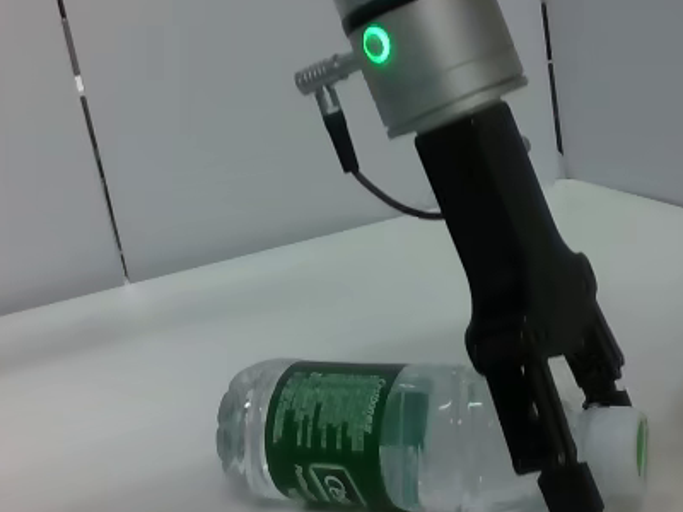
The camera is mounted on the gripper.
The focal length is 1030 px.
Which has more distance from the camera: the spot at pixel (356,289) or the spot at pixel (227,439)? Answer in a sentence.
Of the spot at pixel (227,439) and the spot at pixel (356,289), the camera is farther from the spot at pixel (356,289).
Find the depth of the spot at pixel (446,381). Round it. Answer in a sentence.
The range from the camera to the spot at pixel (446,381) is 16 in.
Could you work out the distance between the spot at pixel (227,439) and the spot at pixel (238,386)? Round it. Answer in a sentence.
From the spot at pixel (227,439) to the spot at pixel (238,386) it is 1 in.
